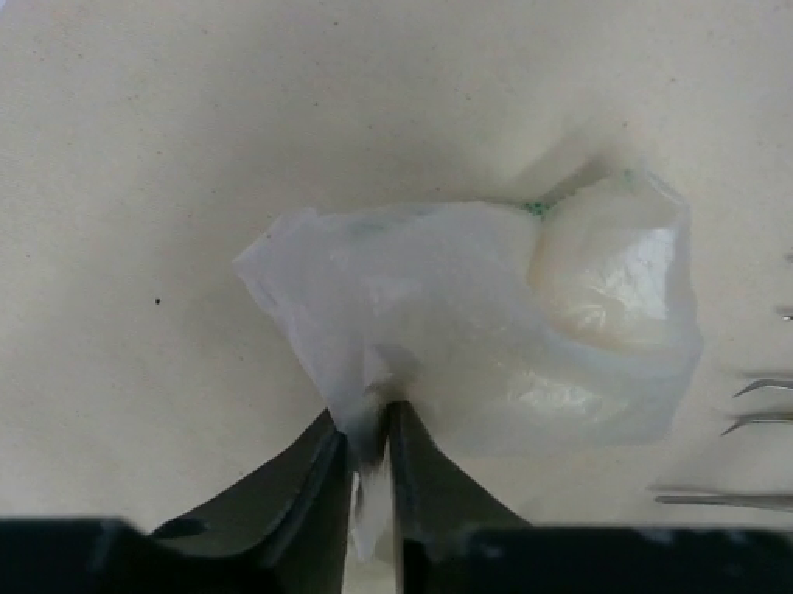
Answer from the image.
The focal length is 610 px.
### How far ahead, along the approach direction, is the tan cloth wrap seen at [89, 274] from the gripper fingers, in millimeters? Just the number.
35

### Does the tan cloth wrap seen at [89, 274] lie left or right of the jaws?
left

